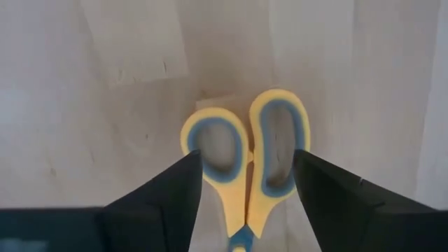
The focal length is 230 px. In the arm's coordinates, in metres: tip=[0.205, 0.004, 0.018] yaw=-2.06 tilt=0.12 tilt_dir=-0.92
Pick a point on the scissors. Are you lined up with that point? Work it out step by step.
Scissors: at (245, 157)
Where the gripper would land: (238, 144)
Offset right in the image ≈ 0.003 m
Offset up in the image ≈ -0.008 m
Image right, in the arm's axes = (cos(yaw), sin(yaw)) = (cos(-2.06), sin(-2.06)) = (-0.470, -0.883)
Image up, in the arm's axes = (-sin(yaw), cos(yaw)) = (0.883, -0.470)
Move = offset right · image right + offset up · image up = 0.003 · (-0.470, -0.883) + (-0.008) · (0.883, -0.470) = (-0.008, 0.001) m
Goal = tip + move = (0.205, 0.004) + (-0.008, 0.001) = (0.197, 0.005) m
Length of the move = √((-0.008)² + 0.001²) = 0.008 m
Lined up (within 0.02 m)? 0.008 < 0.02, so yes
